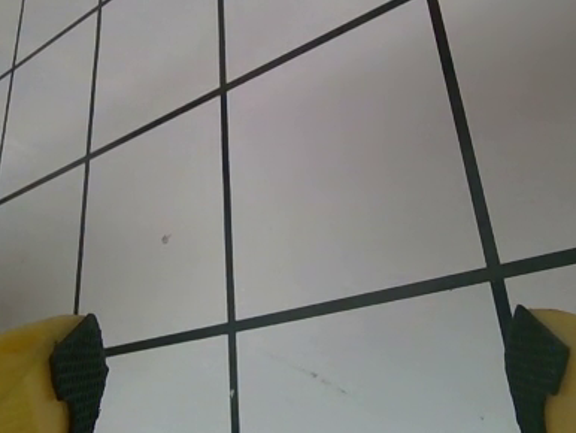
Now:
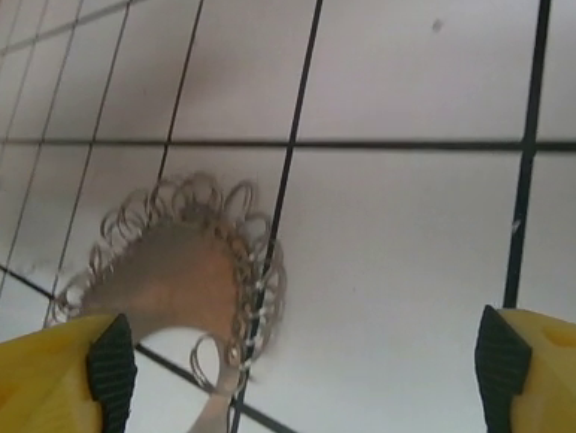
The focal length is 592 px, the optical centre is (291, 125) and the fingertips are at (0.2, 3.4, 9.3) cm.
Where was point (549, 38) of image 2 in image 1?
[233, 243]
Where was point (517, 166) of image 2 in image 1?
[226, 344]
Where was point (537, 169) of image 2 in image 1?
[239, 343]
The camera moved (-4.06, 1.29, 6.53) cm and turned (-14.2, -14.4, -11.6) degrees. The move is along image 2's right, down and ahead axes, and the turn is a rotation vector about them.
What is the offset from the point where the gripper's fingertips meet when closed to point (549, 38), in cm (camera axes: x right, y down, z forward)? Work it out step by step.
Same point in image 1: (233, 243)
Lens distortion: small
Without the rotation = (233, 243) rotated by (14.2, 14.4, 11.6) degrees = (375, 96)
Shift in x = 375 - 549 = -174 px
Pixels from centre = 375 - 291 = 84 px
Depth = (focal length · move right - pixels from centre · move ahead) / shift = (592 · (-4.06) - 84 · 6.53) / (-174) = (-2403.52 - 548.52) / (-174) = -2952.04 / (-174) = 17.0 cm
Right of the camera = (x - centre x) · depth / focal length = (549 - 291) · 17.0 / 592 = 7.4 cm
Down from the camera = (y - centre y) · depth / focal length = (38 - 125) · 17.0 / 592 = -2.5 cm
Offset = (right, down, depth) - fingertips = (7.4, -2.5, 17.0) - (0.2, 3.4, 9.3) = (7.2, -5.9, 7.7) cm
Would the fingertips close on that exact spot? no
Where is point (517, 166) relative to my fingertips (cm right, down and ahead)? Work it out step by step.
Same point in image 1: (226, 344)
Lens distortion: small
Without the rotation = (226, 344) rotated by (14.2, 14.4, 11.6) degrees = (349, 187)
Shift in x = 349 - 517 = -168 px
Pixels from centre = 349 - 291 = 58 px
Depth = (focal length · move right - pixels from centre · move ahead) / shift = (592 · (-4.06) - 58 · 6.53) / (-168) = (-2403.52 - 378.74) / (-168) = -2782.26 / (-168) = 16.6 cm
Right of the camera = (x - centre x) · depth / focal length = (517 - 291) · 16.6 / 592 = 6.3 cm
Down from the camera = (y - centre y) · depth / focal length = (166 - 125) · 16.6 / 592 = 1.1 cm
Offset = (right, down, depth) - fingertips = (6.3, 1.1, 16.6) - (0.2, 3.4, 9.3) = (6.1, -2.3, 7.3) cm
Would the fingertips close on that exact spot? no
